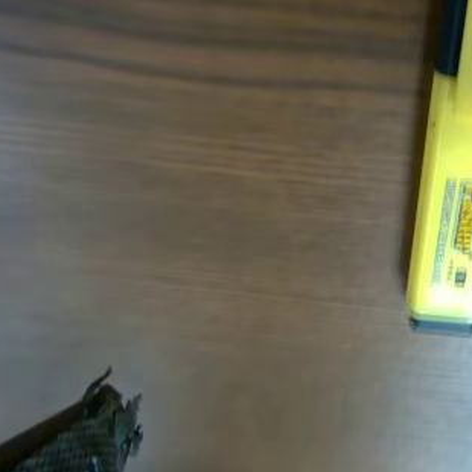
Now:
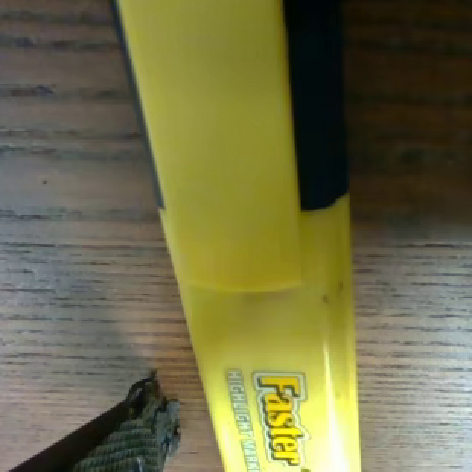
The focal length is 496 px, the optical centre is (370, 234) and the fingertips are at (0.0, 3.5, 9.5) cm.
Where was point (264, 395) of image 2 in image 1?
[464, 199]
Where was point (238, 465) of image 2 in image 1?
[431, 251]
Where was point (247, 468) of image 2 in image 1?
[436, 254]
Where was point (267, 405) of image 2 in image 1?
[463, 207]
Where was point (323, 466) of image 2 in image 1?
out of view
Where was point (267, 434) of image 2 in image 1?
[456, 229]
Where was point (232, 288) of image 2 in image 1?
out of view
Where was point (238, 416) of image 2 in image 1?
[443, 214]
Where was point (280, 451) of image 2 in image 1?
[460, 242]
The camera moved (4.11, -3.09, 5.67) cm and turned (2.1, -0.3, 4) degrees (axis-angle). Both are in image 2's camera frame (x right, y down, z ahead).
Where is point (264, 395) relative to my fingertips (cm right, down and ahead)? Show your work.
In image 1: (464, 199)
Lens distortion: small
Without the rotation = (464, 199) rotated by (-2.1, 0.3, -4) degrees = (464, 211)
Parallax in x = 464 − 264 = 200 px
Pixels from centre = 464 − 370 = 94 px
Depth = (focal length × move right − pixels from centre × move ahead) ÷ parallax = (496 × 4.11 − 94 × 5.67) ÷ 200 = (2038.56 − 532.98) ÷ 200 = 1505.58 ÷ 200 = 7.5 cm
Right of the camera = (x − centre x) × depth ÷ focal length = (264 − 370) × 7.5 ÷ 496 = -1.6 cm
Down from the camera = (y − centre y) × depth ÷ focal length = (395 − 234) × 7.5 ÷ 496 = 2.4 cm
From the fingertips = (right, down, depth) − fingertips = (-1.6, 2.4, 7.5) − (0.0, 3.5, 9.5) = (-1.6, -1.1, -2.0) cm
Would closing now pinch that exact spot? maybe
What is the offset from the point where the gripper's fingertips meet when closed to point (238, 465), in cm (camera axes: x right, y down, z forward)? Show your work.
In image 1: (431, 251)
Lens distortion: small
Without the rotation = (431, 251) rotated by (-2.1, 0.3, -4) degrees = (435, 265)
Parallax in y = 265 − 465 = -200 px
Pixels from centre = 265 − 234 = 31 px
Depth = (focal length × move down − pixels from centre × move ahead) ÷ parallax = (496 × (-3.09) − 31 × 5.67) ÷ (-200) = (-1532.64 − 175.77) ÷ (-200) = -1708.41 ÷ (-200) = 8.5 cm
Right of the camera = (x − centre x) × depth ÷ focal length = (238 − 370) × 8.5 ÷ 496 = -2.3 cm
Down from the camera = (y − centre y) × depth ÷ focal length = (465 − 234) × 8.5 ÷ 496 = 4.0 cm
From the fingertips = (right, down, depth) − fingertips = (-2.3, 4.0, 8.5) − (0.0, 3.5, 9.5) = (-2.3, 0.5, -1.0) cm
Would closing now pinch that exact spot? maybe
